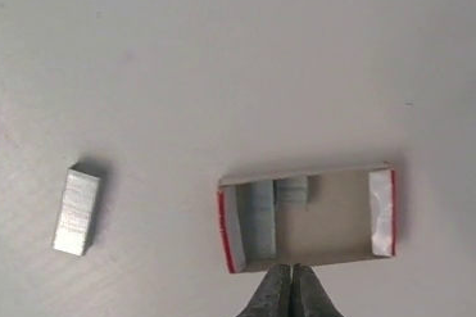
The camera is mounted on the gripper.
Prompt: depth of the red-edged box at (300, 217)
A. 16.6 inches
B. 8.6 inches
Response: B.

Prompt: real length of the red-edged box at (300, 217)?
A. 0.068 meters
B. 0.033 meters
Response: A.

